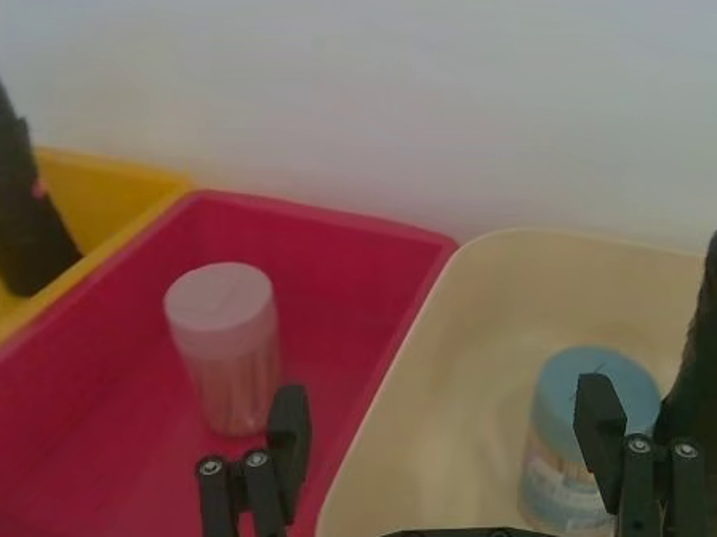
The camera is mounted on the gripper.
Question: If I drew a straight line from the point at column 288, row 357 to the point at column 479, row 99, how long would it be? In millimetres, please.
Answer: 186

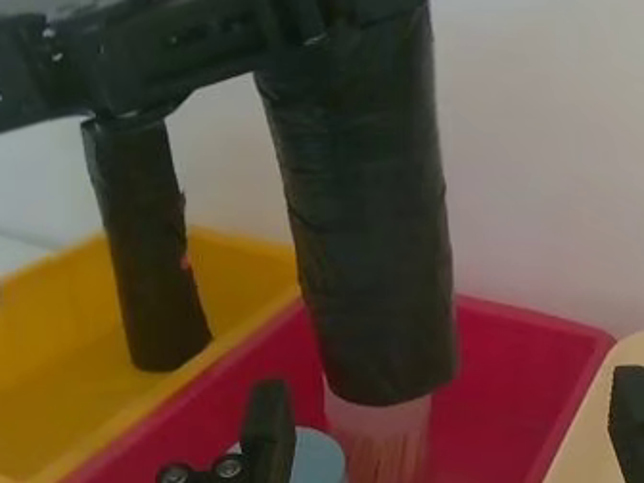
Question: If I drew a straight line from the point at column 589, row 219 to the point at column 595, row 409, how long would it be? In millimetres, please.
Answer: 127

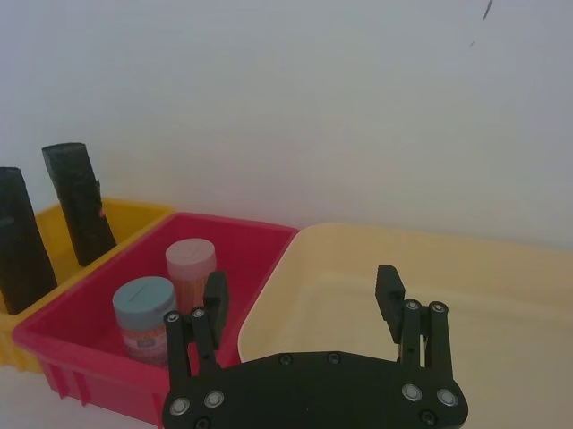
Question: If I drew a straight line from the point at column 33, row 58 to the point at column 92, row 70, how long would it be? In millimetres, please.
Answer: 95

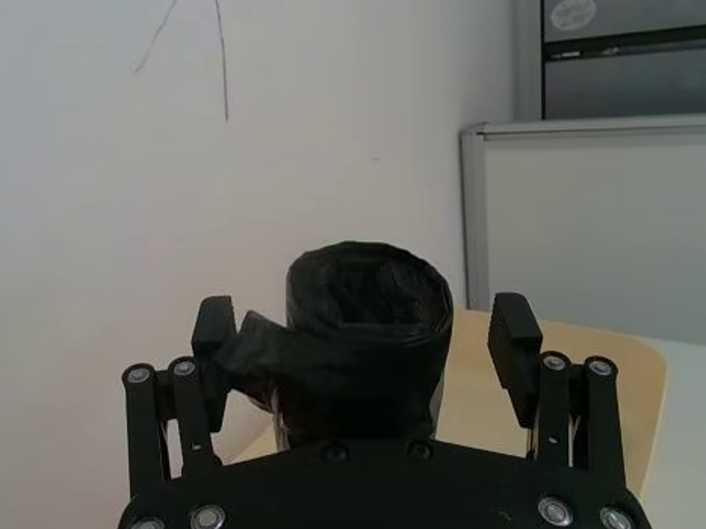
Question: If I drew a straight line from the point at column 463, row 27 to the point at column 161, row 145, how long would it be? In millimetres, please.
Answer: 485

